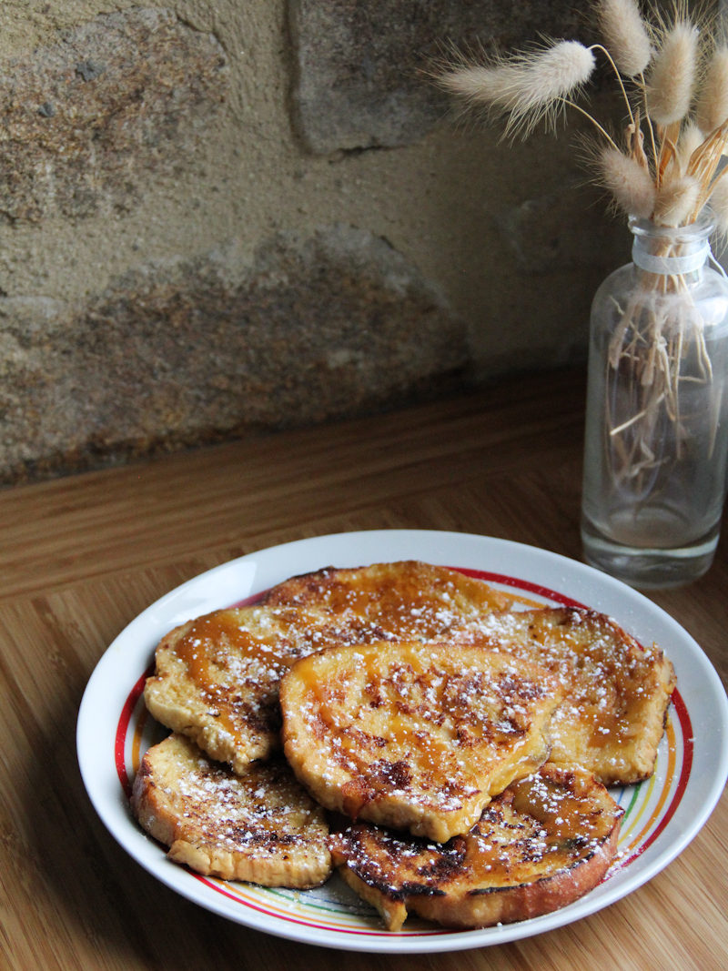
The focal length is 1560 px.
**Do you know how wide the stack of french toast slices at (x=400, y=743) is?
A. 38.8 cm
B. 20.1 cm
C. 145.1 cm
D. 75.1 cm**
B

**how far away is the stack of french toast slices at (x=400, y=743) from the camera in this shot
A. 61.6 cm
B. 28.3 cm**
A

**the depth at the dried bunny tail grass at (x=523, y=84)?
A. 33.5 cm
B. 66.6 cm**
B

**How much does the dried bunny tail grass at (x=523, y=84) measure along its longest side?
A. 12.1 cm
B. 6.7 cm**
B

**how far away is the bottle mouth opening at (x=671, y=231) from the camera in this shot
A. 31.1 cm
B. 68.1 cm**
B

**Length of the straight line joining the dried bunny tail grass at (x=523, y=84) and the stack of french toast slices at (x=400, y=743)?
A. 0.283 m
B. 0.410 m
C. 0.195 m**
A

